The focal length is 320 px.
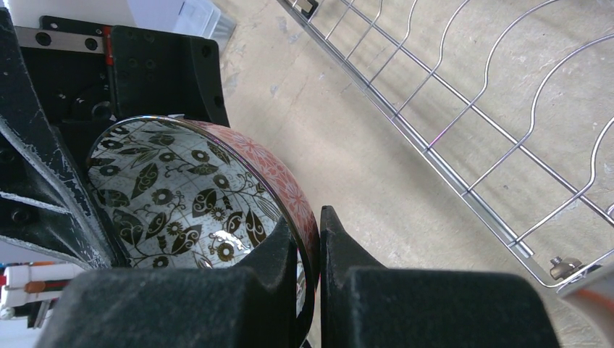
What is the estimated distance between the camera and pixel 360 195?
0.296 meters

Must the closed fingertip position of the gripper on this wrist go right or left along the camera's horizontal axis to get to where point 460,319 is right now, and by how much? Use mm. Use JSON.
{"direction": "right", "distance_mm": 16}

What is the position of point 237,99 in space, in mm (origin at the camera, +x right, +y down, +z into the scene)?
(-115, -121, 476)

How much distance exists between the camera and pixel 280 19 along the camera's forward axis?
0.430 m

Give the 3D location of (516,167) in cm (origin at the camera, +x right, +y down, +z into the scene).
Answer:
(13.9, -0.8, 21.3)

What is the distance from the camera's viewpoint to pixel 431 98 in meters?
0.263

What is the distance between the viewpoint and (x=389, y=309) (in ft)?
0.105

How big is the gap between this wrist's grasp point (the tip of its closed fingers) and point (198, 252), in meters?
0.064

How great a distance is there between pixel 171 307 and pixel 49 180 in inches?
5.40

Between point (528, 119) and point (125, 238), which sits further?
point (528, 119)

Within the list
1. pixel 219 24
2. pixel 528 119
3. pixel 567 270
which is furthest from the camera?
pixel 219 24

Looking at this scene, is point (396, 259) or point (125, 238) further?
point (396, 259)

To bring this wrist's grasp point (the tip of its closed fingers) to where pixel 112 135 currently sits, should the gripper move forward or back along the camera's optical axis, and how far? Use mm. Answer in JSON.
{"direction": "back", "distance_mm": 21}

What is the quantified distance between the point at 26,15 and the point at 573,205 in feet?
0.984

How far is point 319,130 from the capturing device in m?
0.347

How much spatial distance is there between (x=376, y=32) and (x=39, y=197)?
0.979 ft

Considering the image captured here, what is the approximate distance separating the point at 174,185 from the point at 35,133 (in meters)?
0.056

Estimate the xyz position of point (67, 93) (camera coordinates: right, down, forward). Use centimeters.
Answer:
(-11.6, -4.0, 14.6)

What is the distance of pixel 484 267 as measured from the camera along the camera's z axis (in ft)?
0.711

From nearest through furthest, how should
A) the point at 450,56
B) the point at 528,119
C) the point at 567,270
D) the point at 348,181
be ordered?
the point at 567,270
the point at 528,119
the point at 450,56
the point at 348,181

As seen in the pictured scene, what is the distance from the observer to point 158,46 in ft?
0.591

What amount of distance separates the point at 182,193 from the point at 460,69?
0.743ft

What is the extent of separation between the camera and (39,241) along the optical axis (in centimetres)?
14.6

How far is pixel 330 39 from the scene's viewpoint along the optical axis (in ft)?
1.173

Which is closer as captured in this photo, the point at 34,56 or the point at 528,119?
the point at 34,56

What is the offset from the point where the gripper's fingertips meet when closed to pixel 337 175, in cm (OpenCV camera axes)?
(2.7, -1.9, 17.0)

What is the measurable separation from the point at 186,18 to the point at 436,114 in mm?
501
